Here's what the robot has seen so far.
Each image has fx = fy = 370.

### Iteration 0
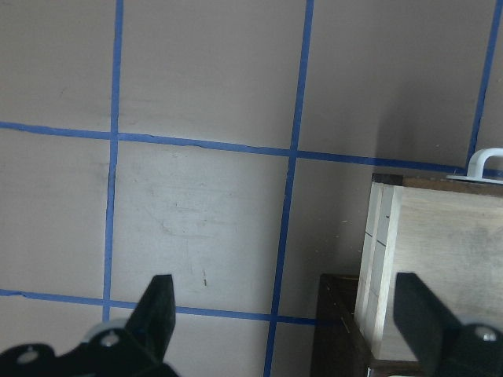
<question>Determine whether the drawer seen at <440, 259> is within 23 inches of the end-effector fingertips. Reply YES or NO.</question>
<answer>YES.</answer>

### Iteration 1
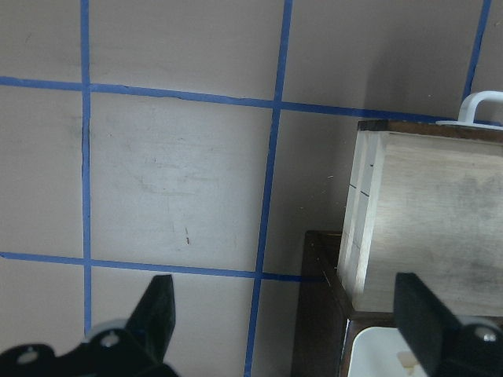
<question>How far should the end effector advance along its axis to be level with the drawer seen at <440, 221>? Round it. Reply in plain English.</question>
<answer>The along-axis distance from the fingertips to the drawer seen at <440, 221> works out to 8 inches.</answer>
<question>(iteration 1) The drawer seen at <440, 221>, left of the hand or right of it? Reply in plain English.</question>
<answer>To center on the drawer seen at <440, 221>, the arm must translate right.</answer>
